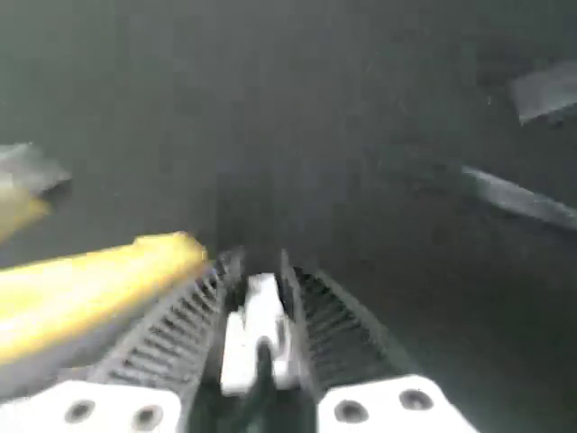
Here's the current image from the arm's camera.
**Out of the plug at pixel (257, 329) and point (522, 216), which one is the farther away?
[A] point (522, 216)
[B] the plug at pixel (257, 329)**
[A]

